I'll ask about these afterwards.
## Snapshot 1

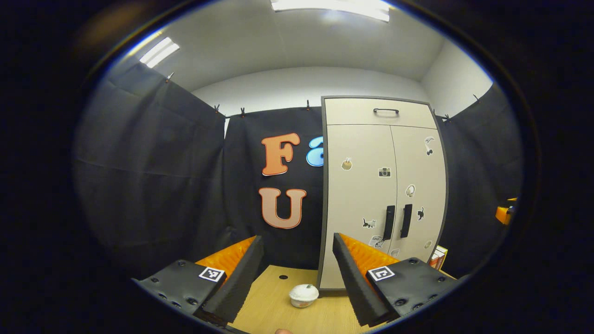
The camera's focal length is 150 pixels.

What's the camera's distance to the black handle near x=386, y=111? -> The black handle near x=386, y=111 lies at roughly 50.3 centimetres from the camera.
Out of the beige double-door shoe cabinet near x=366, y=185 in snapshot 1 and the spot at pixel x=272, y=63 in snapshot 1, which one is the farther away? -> Checking the beige double-door shoe cabinet near x=366, y=185 in snapshot 1 against the spot at pixel x=272, y=63 in snapshot 1, the farther from the camera turns out to be the spot at pixel x=272, y=63 in snapshot 1.
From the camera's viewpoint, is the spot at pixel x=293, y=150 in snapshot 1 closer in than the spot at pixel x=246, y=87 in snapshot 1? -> Yep.
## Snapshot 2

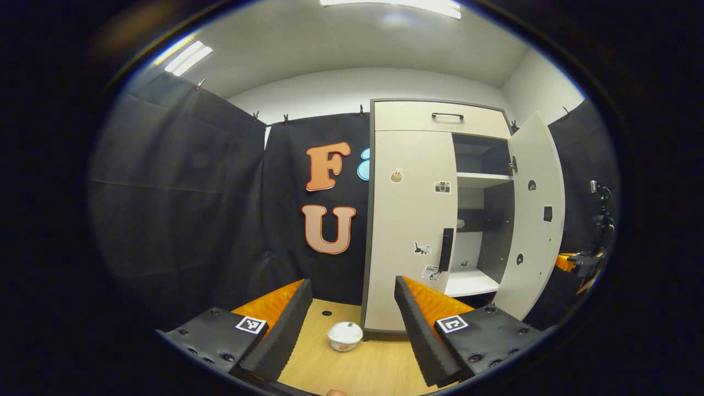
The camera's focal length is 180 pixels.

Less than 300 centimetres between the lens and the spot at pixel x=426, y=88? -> Yep.
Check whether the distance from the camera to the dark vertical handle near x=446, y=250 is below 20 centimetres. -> Nope.
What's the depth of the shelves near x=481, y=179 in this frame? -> Seen from the camera, the shelves near x=481, y=179 lies at a depth of 48.8 centimetres.
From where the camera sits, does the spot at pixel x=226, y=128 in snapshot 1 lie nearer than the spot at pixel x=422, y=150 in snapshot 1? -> Nope.
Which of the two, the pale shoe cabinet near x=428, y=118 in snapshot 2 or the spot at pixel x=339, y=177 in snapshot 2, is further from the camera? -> When the pale shoe cabinet near x=428, y=118 in snapshot 2 and the spot at pixel x=339, y=177 in snapshot 2 are compared by camera distance, the farther is the spot at pixel x=339, y=177 in snapshot 2.
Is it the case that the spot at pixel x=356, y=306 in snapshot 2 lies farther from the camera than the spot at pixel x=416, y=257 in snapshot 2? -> Yep.
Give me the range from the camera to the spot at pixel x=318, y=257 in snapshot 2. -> Measured from the camera, the spot at pixel x=318, y=257 in snapshot 2 is 105.6 centimetres away.
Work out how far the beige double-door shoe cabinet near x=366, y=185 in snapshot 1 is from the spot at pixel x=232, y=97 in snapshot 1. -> Straight-line distance, the beige double-door shoe cabinet near x=366, y=185 in snapshot 1 to the spot at pixel x=232, y=97 in snapshot 1: 241.8 centimetres.
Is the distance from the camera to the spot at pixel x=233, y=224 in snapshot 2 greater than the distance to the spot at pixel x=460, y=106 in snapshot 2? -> Yep.
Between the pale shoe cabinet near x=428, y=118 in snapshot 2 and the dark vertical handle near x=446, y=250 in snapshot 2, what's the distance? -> The pale shoe cabinet near x=428, y=118 in snapshot 2 and the dark vertical handle near x=446, y=250 in snapshot 2 are 48.3 centimetres apart.
